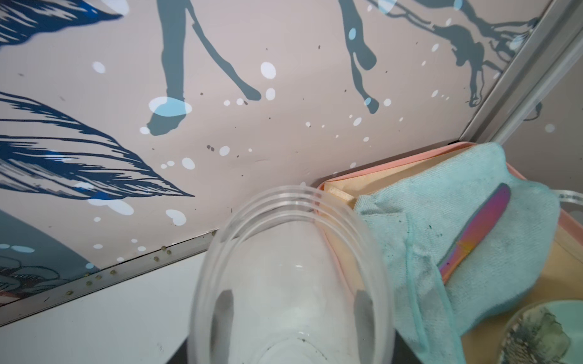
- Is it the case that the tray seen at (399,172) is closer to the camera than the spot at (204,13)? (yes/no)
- no
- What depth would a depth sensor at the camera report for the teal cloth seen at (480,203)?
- 10.2 inches
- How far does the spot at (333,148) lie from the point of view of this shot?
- 10.9 inches
